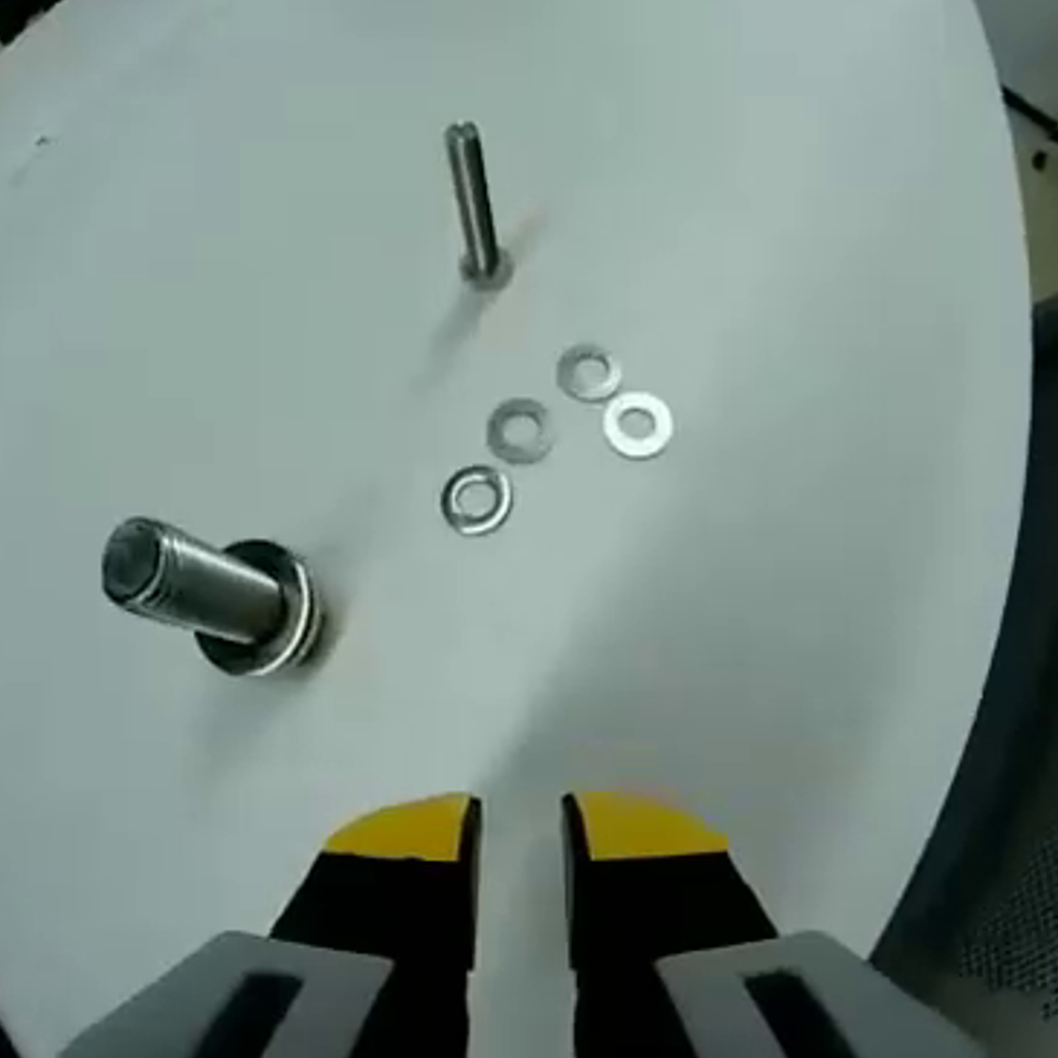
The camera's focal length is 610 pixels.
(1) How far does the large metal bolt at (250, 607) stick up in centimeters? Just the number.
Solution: 6.9
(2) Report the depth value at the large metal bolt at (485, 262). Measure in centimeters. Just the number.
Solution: 18.3
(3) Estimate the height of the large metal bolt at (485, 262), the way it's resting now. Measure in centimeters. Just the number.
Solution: 6.1
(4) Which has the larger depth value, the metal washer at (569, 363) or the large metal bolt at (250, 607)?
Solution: metal washer
